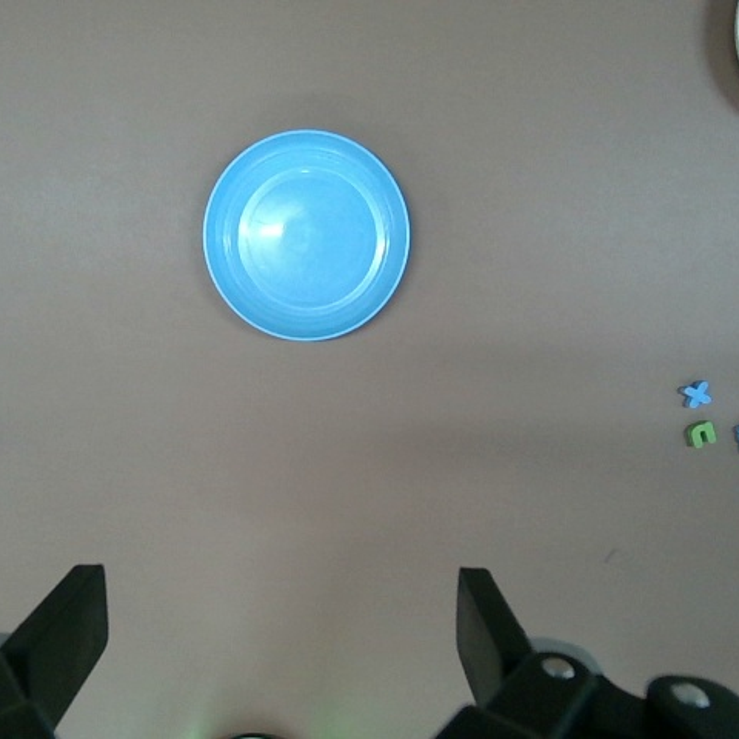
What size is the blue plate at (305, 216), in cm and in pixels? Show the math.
Physical size ≈ 19.8 cm
Opposite edges: (306, 131), (306, 339)
Size in the image = 339 - 131 = 208 px
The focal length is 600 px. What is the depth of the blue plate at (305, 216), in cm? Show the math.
Distance = focal length × physical size / size in the image = 600 × 19.8 / 208 = 57.1 cm
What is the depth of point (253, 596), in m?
0.668
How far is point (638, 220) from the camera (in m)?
0.591
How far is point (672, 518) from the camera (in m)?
0.644
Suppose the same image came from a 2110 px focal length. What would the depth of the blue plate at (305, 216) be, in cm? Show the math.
Distance = focal length × physical size / size in the image = 2110 × 19.8 / 208 = 200.9 cm
